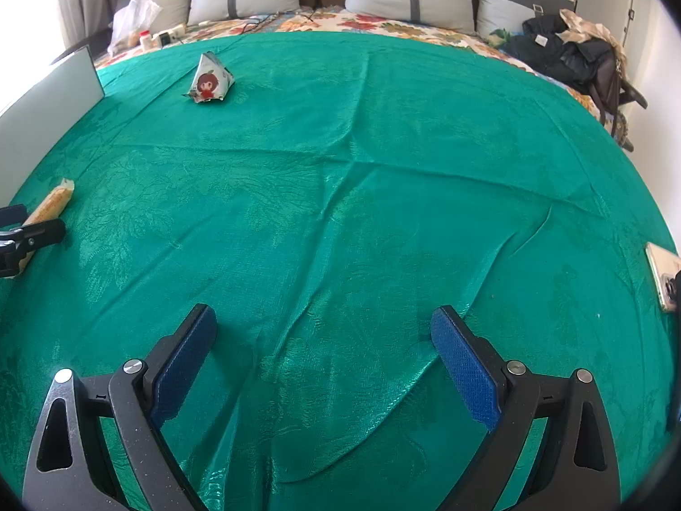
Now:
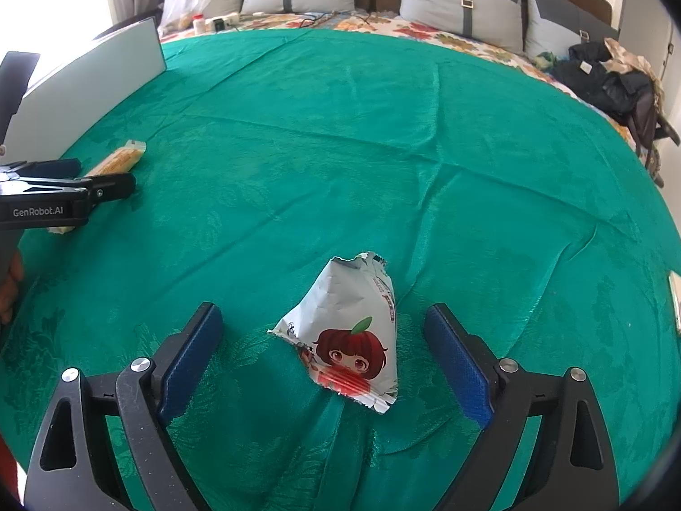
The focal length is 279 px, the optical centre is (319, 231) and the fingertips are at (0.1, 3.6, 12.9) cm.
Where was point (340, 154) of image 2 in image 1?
[245, 169]
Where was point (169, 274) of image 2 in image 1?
[93, 310]
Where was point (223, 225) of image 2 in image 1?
[134, 258]
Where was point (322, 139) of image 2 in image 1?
[230, 154]
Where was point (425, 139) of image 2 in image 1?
[338, 138]
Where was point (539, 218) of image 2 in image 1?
[475, 208]
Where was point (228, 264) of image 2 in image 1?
[136, 297]
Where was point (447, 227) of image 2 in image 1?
[354, 236]
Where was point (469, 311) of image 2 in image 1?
[377, 331]
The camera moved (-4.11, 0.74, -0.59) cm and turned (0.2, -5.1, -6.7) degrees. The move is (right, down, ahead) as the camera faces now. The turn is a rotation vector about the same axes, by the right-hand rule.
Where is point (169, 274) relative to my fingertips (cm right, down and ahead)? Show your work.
In image 1: (93, 310)
Lens distortion: too large to triangulate
Depth ≈ 12.7 cm
Right of the camera ≈ -7.7 cm
Down from the camera ≈ 2.2 cm
From the fingertips = (right, down, depth) - fingertips = (-7.7, 2.2, 12.7) - (0.1, 3.6, 12.9) = (-7.8, -1.4, -0.2) cm
Is that point where the fingertips would close? no
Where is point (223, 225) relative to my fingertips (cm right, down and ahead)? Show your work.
In image 1: (134, 258)
Lens distortion: too large to triangulate
Depth ≈ 14.6 cm
Right of the camera ≈ -5.2 cm
Down from the camera ≈ -0.3 cm
From the fingertips = (right, down, depth) - fingertips = (-5.2, -0.3, 14.6) - (0.1, 3.6, 12.9) = (-5.3, -3.9, 1.7) cm
Is that point where the fingertips would close? no
